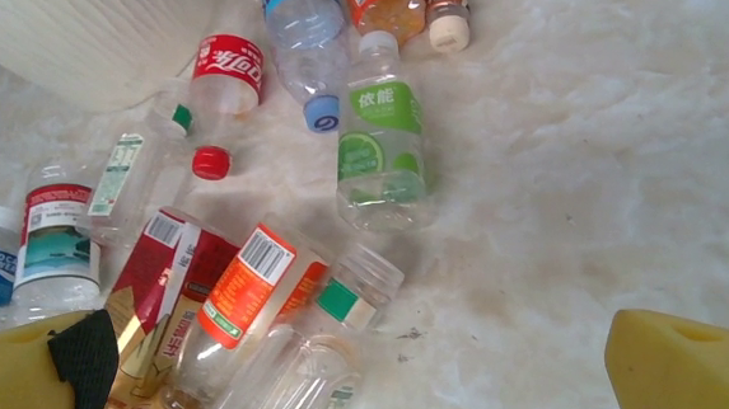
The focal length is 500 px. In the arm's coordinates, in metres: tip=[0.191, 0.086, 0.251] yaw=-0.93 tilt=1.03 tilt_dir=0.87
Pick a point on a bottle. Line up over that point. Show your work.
Bottle: at (290, 394)
Going straight down, the gripper lands at: (512, 406)
Offset right in the image ~ -0.134 m
Offset up in the image ~ 0.010 m
Image right, in the arm's axes = (cos(yaw), sin(yaw)) = (cos(-0.93), sin(-0.93)) = (0.598, -0.802)
Image up, in the arm's axes = (-sin(yaw), cos(yaw)) = (0.802, 0.598)
Move = offset right * image right + offset up * image up = -0.134 * (0.598, -0.802) + 0.010 * (0.802, 0.598) = (-0.072, 0.113) m
New position = tip + move = (0.191, 0.086) + (-0.072, 0.113) = (0.119, 0.199) m
Length of the move = sqrt((-0.072)**2 + 0.113**2) = 0.134 m
Lined up to begin with (within 0.02 m)? 0.134 >= 0.02, so no
